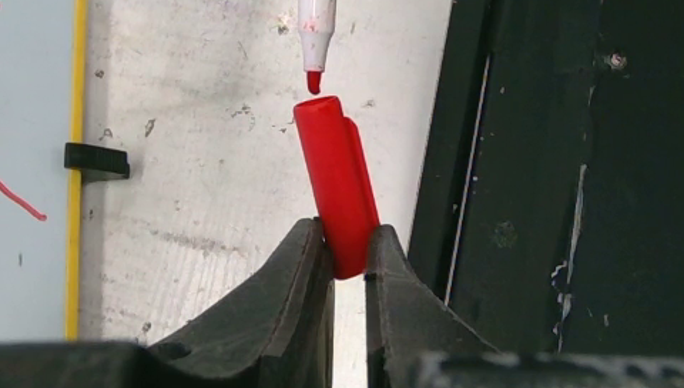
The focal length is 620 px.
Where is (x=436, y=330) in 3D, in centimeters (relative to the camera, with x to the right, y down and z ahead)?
(1.3, 1.8, 8.4)

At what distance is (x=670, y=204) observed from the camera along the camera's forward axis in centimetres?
35.1

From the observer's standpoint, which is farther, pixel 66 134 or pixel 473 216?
pixel 473 216

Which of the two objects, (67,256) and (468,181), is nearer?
(67,256)

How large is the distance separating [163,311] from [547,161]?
0.230 metres

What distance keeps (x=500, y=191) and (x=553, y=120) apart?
5.5cm

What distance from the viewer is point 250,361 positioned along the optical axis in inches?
2.73

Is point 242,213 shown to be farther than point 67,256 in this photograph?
Yes

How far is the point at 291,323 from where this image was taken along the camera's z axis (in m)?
0.087

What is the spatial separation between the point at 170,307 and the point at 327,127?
0.228 m

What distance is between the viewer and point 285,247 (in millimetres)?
123

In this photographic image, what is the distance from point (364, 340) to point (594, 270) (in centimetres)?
29.8

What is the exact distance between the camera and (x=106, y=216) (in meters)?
0.342

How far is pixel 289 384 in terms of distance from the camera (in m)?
0.070

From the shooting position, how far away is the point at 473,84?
36.8cm

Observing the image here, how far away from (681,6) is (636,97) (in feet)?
0.241

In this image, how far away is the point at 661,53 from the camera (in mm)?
370

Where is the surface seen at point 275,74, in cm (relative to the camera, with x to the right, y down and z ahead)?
(-3.9, -7.0, 36.2)

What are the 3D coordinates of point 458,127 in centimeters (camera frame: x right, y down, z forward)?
(6.9, -3.9, 36.2)

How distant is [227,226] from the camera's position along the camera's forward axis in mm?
343
